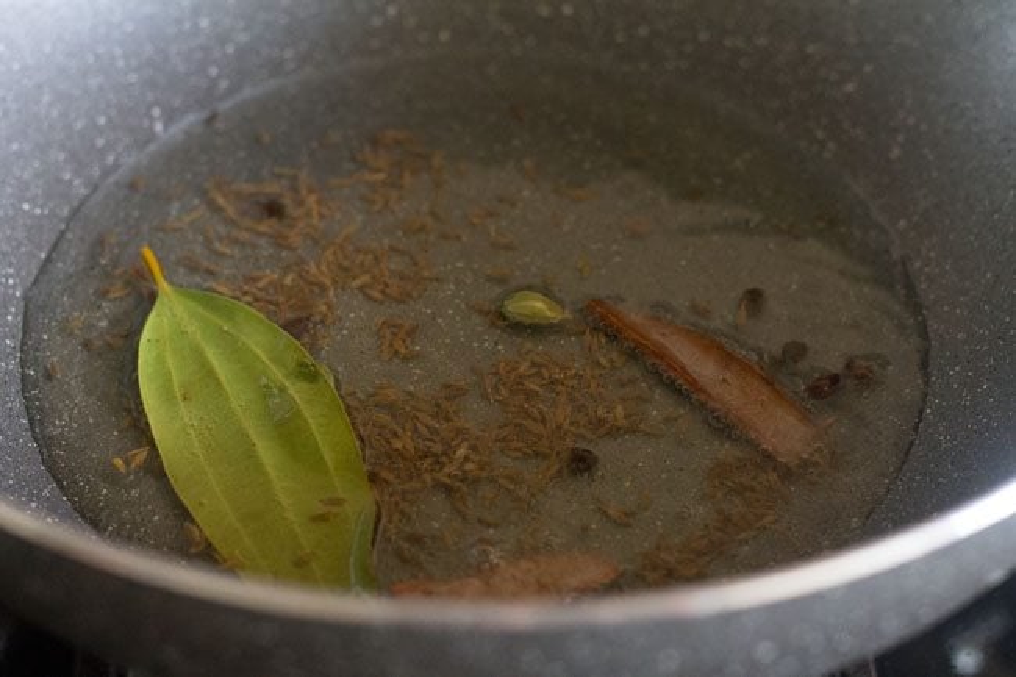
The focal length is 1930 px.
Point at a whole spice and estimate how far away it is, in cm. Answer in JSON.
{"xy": [252, 438], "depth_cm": 28.7}
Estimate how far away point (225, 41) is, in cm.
34.9
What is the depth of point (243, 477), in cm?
28.2
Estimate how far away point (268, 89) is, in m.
0.348
